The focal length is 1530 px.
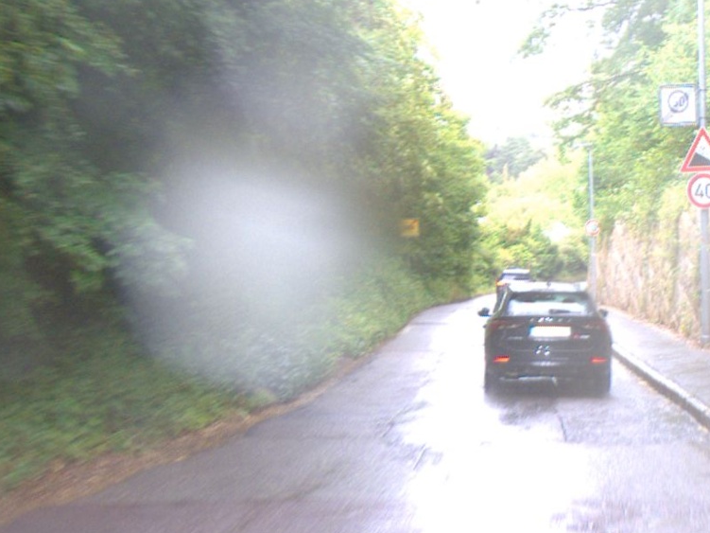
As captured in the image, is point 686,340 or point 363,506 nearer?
point 363,506

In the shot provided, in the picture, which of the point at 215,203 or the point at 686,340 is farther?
the point at 686,340

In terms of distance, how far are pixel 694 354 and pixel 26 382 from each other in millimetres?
13445

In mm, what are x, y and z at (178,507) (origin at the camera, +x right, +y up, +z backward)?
(-1188, -1552, -10428)

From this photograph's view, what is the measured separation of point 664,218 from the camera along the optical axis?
34.0 meters

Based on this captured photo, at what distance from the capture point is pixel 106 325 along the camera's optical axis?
1643 cm

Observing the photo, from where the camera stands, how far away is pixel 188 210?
2024 cm

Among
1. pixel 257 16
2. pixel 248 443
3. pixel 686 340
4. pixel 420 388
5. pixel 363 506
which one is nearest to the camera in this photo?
pixel 363 506

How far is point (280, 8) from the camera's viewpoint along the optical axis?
18.0 metres

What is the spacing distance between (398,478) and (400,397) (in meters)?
8.21

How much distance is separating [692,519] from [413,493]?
215 cm

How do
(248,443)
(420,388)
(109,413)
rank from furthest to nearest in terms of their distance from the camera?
1. (420,388)
2. (248,443)
3. (109,413)

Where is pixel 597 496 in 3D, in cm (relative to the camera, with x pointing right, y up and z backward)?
(168, -151, -1042)

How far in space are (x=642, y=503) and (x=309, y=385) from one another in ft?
35.5

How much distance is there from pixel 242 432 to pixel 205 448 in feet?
4.41

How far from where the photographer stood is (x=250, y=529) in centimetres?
949

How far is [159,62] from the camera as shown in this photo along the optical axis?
15.2 m

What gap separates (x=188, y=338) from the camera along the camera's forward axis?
18.2m

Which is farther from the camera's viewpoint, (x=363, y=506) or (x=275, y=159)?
(x=275, y=159)

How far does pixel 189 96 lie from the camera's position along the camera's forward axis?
15237 mm

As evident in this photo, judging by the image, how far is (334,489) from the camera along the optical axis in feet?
36.2

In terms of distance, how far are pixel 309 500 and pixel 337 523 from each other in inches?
37.2

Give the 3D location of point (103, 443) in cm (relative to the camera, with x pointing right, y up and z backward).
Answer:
(-213, -144, -1324)
